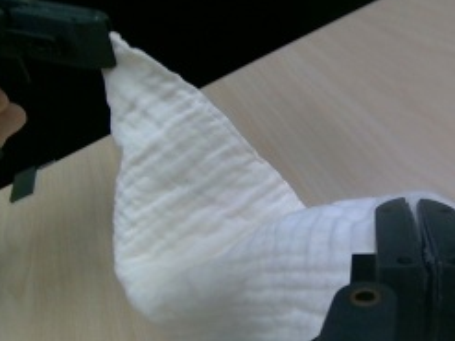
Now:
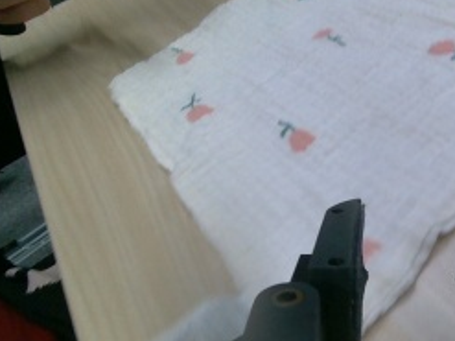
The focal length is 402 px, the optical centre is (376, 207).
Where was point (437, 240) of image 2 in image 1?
out of view
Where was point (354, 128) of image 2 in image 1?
out of view
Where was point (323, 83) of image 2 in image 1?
out of view
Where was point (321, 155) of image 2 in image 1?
out of view
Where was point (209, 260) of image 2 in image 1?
out of view
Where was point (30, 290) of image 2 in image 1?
out of view
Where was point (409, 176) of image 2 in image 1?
out of view
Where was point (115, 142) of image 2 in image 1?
out of view
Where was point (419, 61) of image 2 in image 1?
out of view
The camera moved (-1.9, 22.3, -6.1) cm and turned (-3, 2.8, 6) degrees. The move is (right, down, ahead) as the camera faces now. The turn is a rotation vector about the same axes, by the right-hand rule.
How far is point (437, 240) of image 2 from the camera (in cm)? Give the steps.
Same point in image 1: out of view, so can't triangulate
Depth ≈ 16.3 cm
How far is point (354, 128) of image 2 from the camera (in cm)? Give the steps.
Same point in image 1: out of view, so can't triangulate
Depth ≈ 21.1 cm
